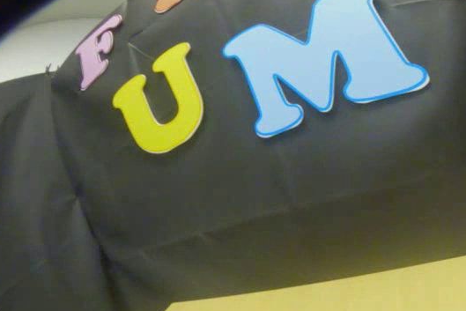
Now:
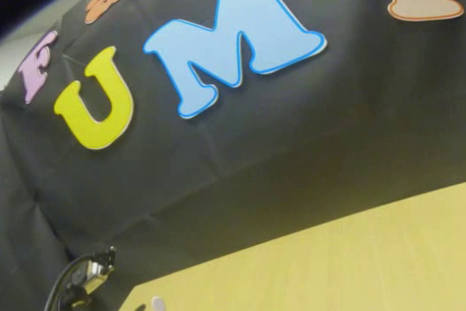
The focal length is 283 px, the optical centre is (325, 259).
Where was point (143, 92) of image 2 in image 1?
[216, 100]
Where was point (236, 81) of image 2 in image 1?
[326, 105]
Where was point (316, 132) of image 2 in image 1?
[404, 173]
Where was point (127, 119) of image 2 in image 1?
[194, 126]
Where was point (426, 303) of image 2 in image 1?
out of view
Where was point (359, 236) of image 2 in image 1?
[434, 286]
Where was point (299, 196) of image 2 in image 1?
[373, 236]
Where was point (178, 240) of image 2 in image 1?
[230, 264]
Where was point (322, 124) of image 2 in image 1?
[411, 166]
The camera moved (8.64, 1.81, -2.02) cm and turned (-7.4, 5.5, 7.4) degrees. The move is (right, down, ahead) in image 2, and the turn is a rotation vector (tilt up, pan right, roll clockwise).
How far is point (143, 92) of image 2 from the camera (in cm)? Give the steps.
Same point in image 1: (216, 100)
Lens distortion: too large to triangulate
Depth by eye ≈ 44.7 cm
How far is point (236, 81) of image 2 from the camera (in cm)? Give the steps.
Same point in image 1: (326, 105)
Lens distortion: too large to triangulate
Depth by eye ≈ 42.7 cm
